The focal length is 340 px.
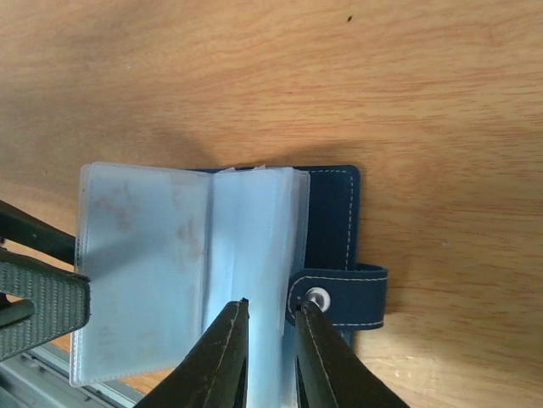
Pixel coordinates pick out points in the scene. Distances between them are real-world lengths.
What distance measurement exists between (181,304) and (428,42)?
15.4cm

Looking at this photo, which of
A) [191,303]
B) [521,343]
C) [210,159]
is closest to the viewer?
[521,343]

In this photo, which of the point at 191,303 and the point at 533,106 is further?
the point at 191,303

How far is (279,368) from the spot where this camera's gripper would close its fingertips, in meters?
0.038

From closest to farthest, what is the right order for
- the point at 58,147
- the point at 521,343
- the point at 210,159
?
the point at 521,343 < the point at 210,159 < the point at 58,147

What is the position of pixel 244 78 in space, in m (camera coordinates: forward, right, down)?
(0.173, -0.013, -0.064)

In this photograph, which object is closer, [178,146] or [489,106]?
[489,106]

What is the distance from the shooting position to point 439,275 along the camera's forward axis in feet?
0.416

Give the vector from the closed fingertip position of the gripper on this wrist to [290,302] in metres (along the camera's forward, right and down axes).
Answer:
(0.027, 0.007, 0.003)

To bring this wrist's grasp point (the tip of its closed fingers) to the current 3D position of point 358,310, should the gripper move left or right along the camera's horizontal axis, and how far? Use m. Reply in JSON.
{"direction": "right", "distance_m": 0.033}

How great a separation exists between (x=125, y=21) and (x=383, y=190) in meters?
0.201

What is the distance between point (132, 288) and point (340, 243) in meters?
0.089

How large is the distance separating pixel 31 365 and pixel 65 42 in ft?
0.877

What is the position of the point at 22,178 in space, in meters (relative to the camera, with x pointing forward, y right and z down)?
(0.274, -0.205, -0.019)

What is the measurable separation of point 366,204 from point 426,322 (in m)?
0.051

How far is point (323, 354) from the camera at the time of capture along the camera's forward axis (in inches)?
2.54

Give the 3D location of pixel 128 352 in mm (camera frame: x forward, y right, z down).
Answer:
(138, -59, 63)

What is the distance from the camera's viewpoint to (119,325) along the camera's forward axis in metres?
0.136

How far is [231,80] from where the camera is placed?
0.581 ft

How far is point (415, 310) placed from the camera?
13.0 cm

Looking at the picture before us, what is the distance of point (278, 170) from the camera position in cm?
12.6

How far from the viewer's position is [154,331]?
0.146 m

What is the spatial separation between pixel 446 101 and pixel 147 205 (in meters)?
0.129

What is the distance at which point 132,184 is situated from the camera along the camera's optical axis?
0.461 feet

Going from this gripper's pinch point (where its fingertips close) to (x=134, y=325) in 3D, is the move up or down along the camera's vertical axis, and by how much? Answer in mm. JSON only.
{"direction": "down", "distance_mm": 18}

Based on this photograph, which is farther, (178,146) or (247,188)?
(178,146)

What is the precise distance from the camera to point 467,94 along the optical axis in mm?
125
